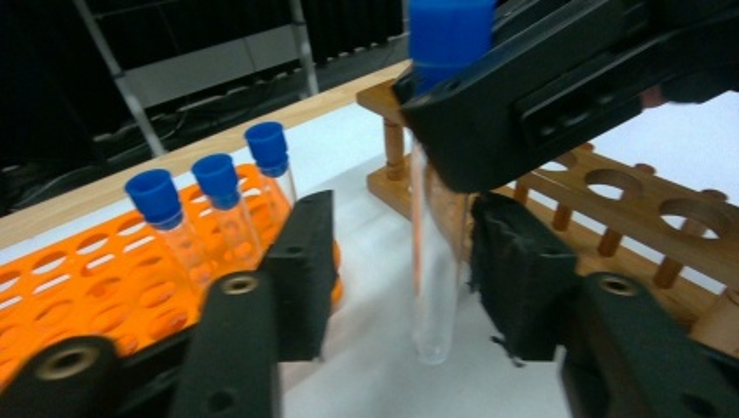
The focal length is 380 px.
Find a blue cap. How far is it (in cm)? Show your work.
Position in the image: (265, 134)
Edge pixels: (260, 124), (280, 175)
Size in pixels = sqrt((280 - 260)^2 + (175 - 124)^2) = 55 px
True size: about 2.2 cm
Distance from the camera = focal length * true size / size in pixels = 380 * 2.2 / 55 = 15.2 cm
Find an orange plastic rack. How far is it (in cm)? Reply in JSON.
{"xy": [98, 284], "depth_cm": 19.8}
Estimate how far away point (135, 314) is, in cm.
18.0
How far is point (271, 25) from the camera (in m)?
1.97
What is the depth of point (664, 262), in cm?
19.5
